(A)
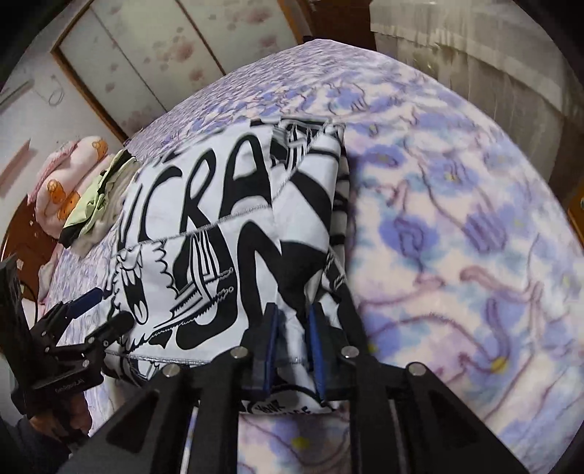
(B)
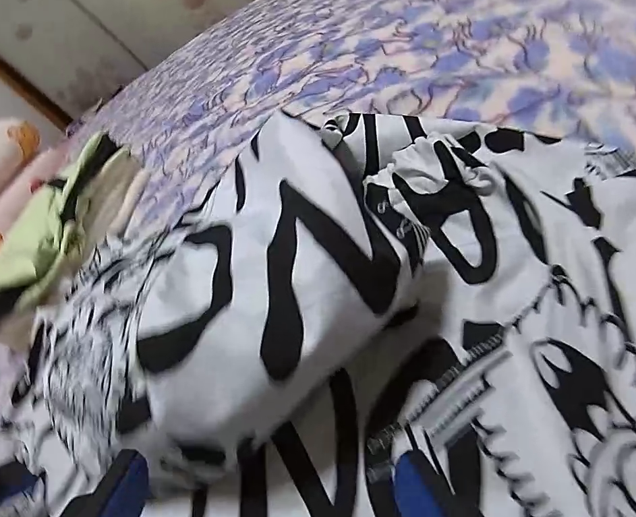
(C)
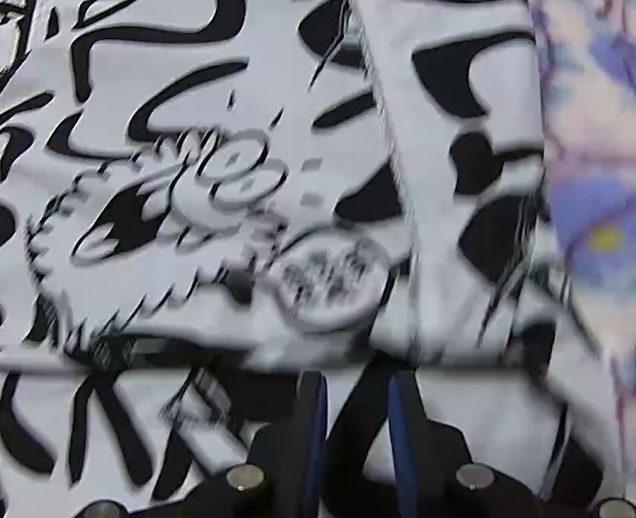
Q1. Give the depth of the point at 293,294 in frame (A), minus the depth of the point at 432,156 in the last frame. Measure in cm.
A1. -3.0 cm

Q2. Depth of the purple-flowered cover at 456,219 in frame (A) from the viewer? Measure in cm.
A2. 14.3 cm

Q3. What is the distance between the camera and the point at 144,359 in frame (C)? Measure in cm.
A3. 16.2 cm

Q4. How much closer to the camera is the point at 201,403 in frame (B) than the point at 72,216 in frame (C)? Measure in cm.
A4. 5.4 cm

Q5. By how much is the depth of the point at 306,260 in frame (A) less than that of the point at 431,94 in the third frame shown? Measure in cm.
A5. 3.5 cm

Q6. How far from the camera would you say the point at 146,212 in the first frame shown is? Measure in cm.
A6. 19.7 cm

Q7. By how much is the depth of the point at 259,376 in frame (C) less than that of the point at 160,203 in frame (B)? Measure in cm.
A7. 33.1 cm

